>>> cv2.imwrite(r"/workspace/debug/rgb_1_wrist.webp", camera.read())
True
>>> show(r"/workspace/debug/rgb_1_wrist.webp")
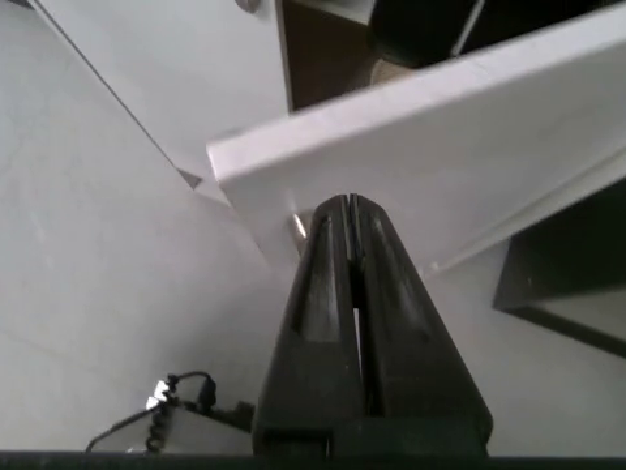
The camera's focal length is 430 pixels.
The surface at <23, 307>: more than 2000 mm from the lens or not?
no
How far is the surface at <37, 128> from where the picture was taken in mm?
1000 mm
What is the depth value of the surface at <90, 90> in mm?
1007 mm
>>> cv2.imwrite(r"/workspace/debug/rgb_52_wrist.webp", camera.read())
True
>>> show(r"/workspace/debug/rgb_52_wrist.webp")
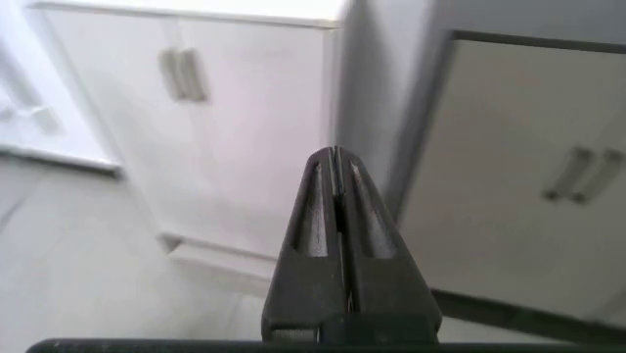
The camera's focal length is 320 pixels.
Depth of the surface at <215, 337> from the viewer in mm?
843 mm
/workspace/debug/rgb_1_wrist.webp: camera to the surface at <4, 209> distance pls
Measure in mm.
947 mm
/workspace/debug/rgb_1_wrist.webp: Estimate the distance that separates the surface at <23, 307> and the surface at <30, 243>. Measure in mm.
136 mm
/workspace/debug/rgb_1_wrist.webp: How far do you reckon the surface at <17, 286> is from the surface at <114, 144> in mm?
365 mm
